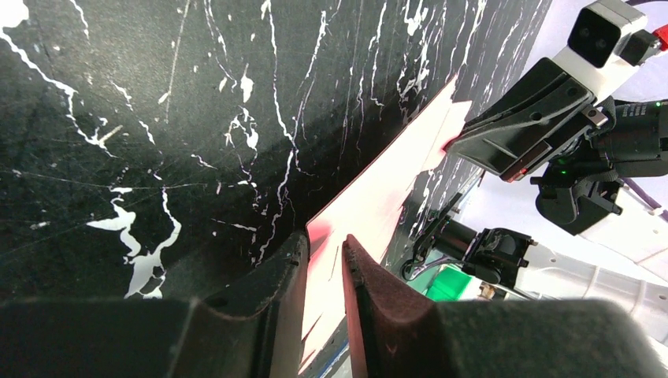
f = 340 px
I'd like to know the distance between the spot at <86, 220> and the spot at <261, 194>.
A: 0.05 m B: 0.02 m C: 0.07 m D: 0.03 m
C

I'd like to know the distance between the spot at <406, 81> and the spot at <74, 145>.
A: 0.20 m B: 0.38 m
A

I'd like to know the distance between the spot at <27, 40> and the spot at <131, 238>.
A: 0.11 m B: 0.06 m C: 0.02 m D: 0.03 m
B

